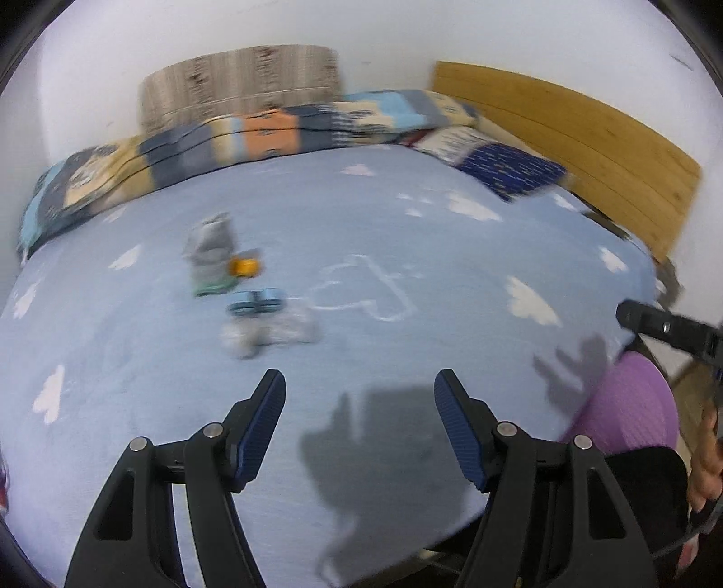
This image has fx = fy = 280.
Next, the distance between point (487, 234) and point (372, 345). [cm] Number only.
34.1

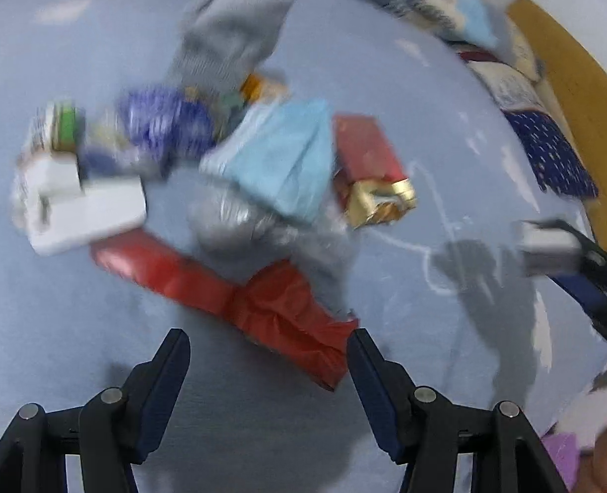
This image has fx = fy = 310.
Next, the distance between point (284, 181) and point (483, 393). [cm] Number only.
23.2

